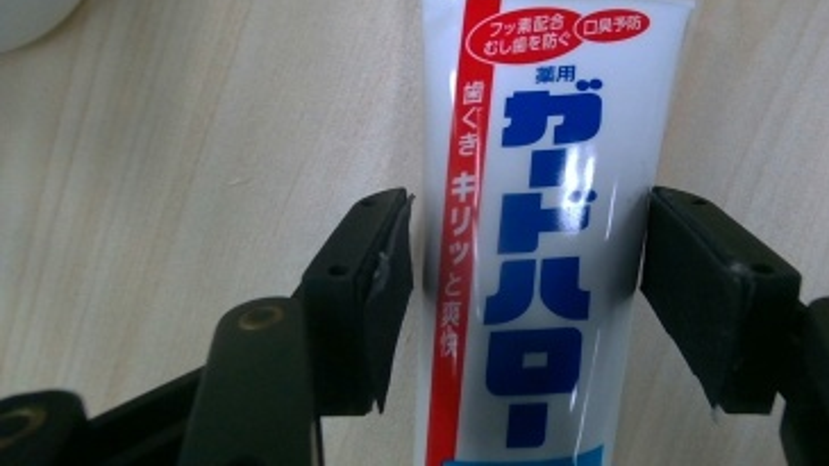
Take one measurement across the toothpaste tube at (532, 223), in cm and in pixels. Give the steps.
Physical span: about 3.9 cm
Opposite edges: (428, 223), (643, 225)
Apparent span = sqrt((643 - 428)^2 + (225 - 223)^2) = 215 px
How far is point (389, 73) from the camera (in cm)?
12.4
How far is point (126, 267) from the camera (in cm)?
12.6
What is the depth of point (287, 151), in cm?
12.5
